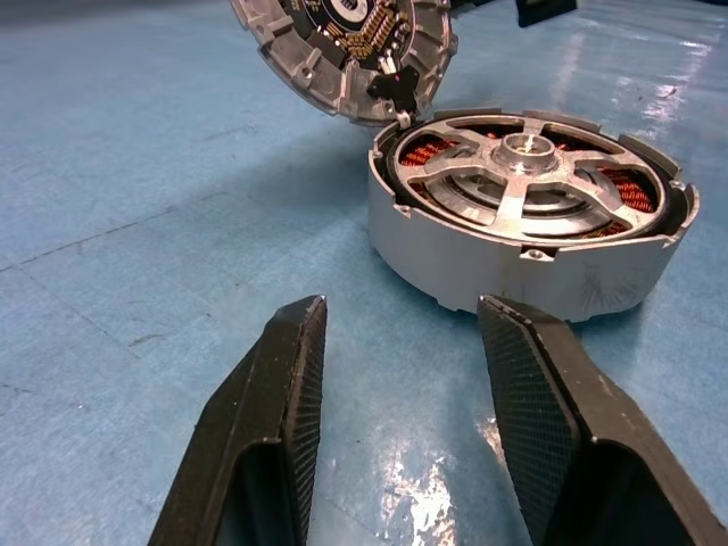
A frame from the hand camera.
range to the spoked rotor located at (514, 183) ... 12.8 cm.
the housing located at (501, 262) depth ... 10.6 cm.
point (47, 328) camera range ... 12.0 cm.
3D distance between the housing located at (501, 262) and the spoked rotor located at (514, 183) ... 3.4 cm.
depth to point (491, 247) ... 10.4 cm.
